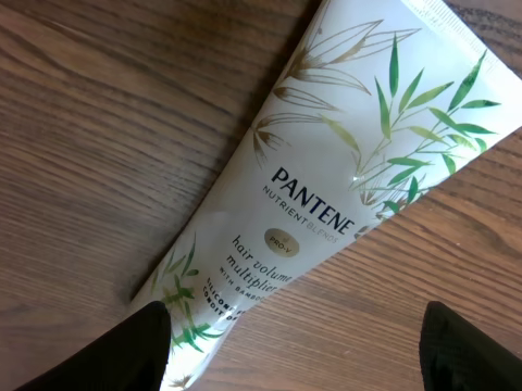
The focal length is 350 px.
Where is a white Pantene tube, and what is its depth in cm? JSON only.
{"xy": [394, 101], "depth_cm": 10.8}
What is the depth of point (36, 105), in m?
0.136
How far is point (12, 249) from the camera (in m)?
0.179
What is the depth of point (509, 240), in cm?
16.2
